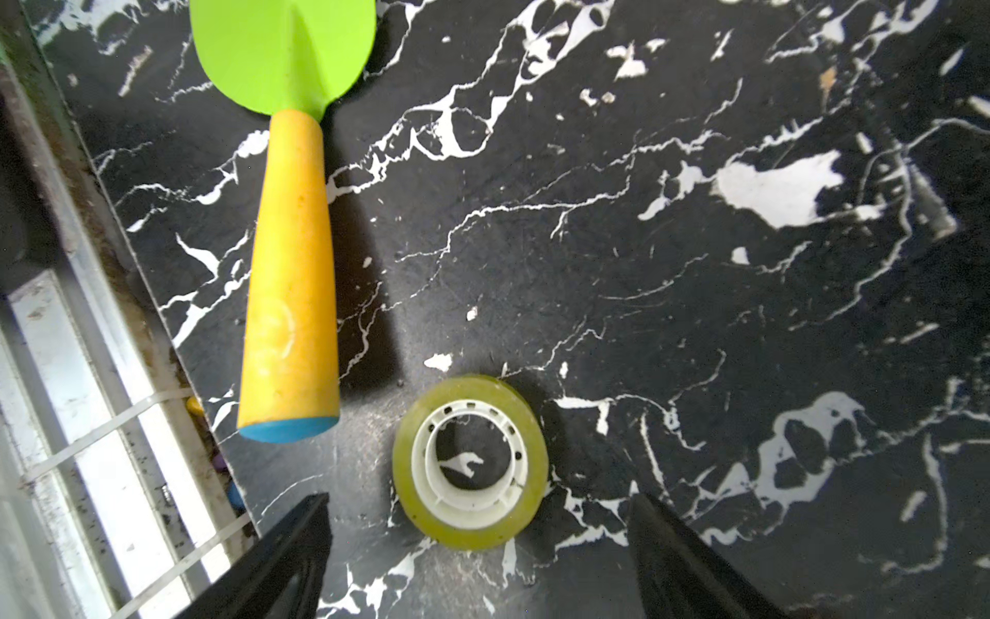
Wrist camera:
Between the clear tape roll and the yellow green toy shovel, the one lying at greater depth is the yellow green toy shovel.
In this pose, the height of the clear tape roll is 0.018 metres.
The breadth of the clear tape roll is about 0.048 metres.
